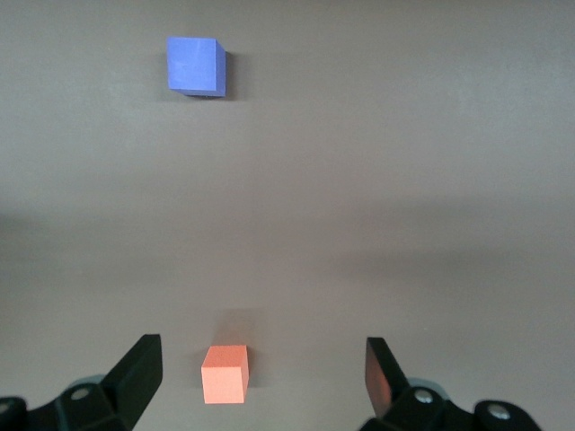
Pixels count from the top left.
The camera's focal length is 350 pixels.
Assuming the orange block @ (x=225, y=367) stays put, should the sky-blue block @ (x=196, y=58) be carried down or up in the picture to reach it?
Down.
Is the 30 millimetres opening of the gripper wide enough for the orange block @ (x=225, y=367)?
No.
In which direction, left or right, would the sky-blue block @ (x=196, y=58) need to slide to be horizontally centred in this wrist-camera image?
Right.
